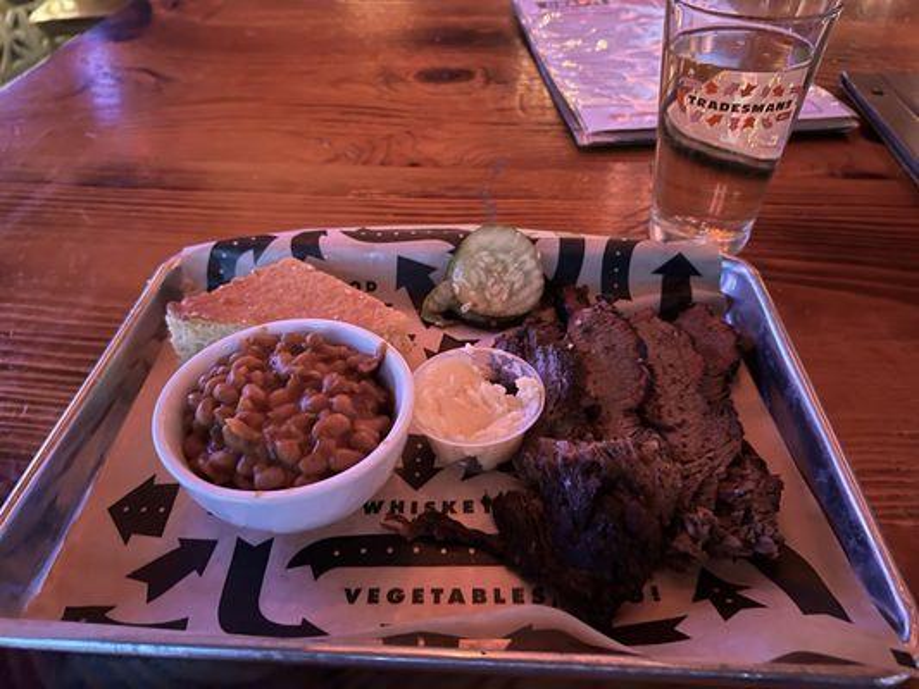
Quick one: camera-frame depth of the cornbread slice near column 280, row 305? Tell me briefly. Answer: Estimated at 525 mm.
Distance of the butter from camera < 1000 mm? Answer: yes
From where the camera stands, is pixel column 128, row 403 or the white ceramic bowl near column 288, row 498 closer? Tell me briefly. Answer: The white ceramic bowl near column 288, row 498.
